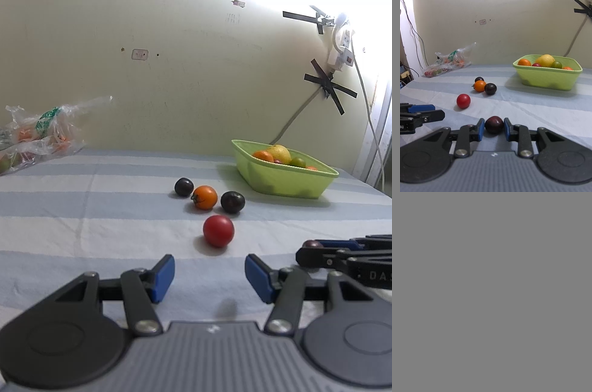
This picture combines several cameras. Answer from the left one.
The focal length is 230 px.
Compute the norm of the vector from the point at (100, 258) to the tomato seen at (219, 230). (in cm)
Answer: About 10.8 cm.
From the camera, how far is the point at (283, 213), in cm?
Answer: The point at (283, 213) sits about 29.0 cm away.
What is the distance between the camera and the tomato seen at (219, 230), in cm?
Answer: Looks like 20.0 cm.
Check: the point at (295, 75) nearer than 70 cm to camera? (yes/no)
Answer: Yes.
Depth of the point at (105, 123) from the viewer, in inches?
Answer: Looks like 17.8 in.
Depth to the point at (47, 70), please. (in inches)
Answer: 14.1 in from the camera.
